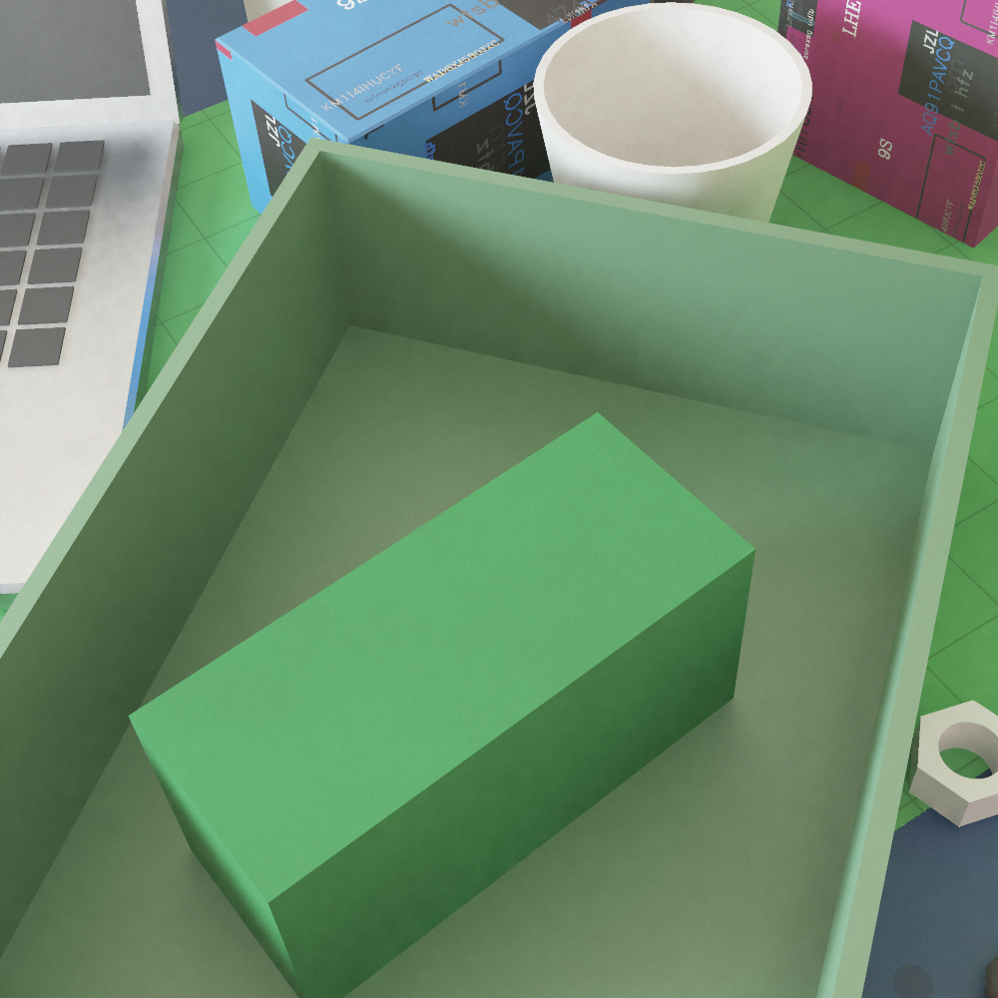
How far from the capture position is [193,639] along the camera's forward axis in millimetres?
425

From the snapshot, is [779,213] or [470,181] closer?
[470,181]

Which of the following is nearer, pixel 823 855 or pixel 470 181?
pixel 823 855

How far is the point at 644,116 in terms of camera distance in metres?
0.501

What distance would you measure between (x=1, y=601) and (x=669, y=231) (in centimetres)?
21.6

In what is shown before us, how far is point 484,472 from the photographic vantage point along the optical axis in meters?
0.458

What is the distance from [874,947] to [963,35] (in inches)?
10.74

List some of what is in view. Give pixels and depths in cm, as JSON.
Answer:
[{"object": "block", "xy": [451, 704], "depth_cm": 33.1}, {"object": "nut", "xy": [939, 778], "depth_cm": 37.7}]

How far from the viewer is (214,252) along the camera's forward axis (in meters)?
0.529

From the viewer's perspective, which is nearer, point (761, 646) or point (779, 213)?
point (761, 646)

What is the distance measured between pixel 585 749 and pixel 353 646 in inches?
2.48

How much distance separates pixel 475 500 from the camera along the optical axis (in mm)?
366

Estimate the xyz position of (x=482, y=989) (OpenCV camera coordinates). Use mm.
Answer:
(-4, 116, 360)

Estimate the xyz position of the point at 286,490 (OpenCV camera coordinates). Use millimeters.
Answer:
(-64, -3, 457)

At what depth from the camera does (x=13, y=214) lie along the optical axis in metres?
0.526

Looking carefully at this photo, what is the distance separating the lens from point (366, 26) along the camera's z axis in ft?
1.597

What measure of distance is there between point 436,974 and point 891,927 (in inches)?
4.37

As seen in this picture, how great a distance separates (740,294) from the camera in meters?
0.432
